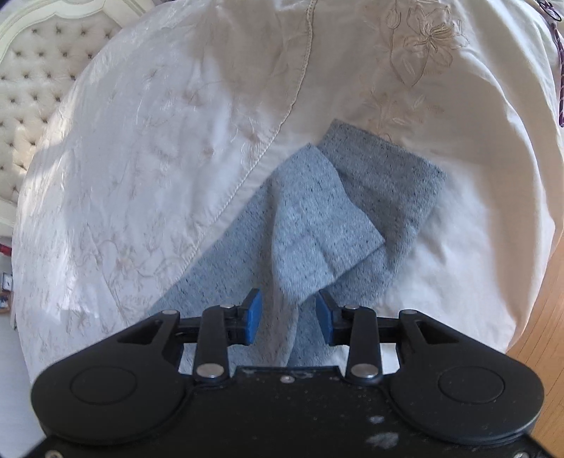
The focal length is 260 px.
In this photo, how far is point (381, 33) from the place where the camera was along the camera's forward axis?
7.37 inches

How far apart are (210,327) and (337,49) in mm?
293

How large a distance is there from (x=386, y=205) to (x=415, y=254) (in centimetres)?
4.7

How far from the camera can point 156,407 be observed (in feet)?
0.129

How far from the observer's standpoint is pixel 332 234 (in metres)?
0.221

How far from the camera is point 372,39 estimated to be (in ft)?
0.652

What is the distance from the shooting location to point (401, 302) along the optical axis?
18.5 cm

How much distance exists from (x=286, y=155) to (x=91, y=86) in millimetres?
1266

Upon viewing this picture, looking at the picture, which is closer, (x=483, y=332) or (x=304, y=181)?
(x=483, y=332)

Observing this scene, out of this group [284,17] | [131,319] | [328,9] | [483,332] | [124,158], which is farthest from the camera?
[124,158]

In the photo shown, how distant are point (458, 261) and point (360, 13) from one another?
25.6cm

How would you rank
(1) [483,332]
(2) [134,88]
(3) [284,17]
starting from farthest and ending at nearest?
(2) [134,88], (3) [284,17], (1) [483,332]

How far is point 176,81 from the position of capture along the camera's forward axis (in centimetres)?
43.7

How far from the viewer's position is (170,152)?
1.231ft

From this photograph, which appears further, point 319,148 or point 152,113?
point 152,113

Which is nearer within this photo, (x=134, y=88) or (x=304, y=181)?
(x=304, y=181)

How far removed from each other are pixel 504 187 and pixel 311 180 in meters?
0.182

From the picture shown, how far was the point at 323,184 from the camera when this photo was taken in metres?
0.241

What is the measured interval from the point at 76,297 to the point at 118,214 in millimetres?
208

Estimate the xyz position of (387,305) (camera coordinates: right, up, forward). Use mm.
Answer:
(77, -60, 188)

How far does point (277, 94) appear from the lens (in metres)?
0.306

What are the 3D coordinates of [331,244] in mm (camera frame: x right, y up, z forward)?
(35, -12, 219)

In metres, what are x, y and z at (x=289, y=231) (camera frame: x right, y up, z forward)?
(0.000, -0.001, 0.233)
